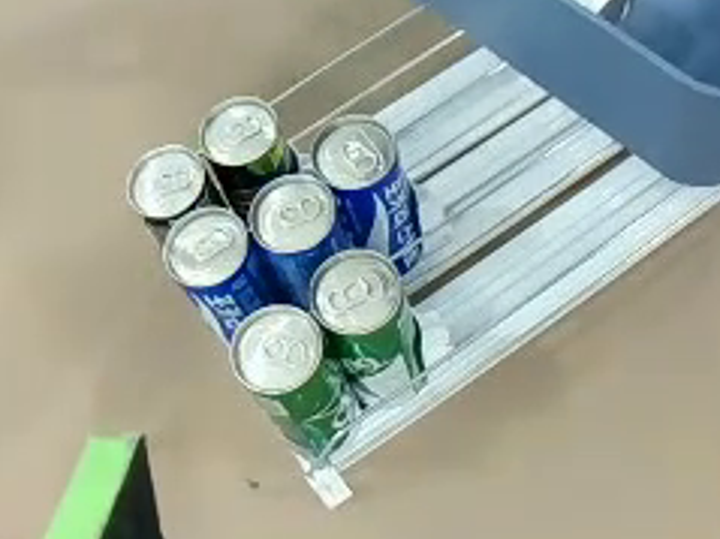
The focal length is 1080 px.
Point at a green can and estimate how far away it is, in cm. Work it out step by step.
Location: (284, 365)
Edges: (265, 405), (327, 353)
Size in the image = sqrt((327 - 265)^2 + (405 - 353)^2) = 81 px
Actual size: about 4.5 cm
Distance from the camera = focal length * actual size / size in the image = 1080 * 4.5 / 81 = 60.0 cm
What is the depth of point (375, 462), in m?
0.685
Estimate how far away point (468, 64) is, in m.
0.827
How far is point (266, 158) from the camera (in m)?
0.674
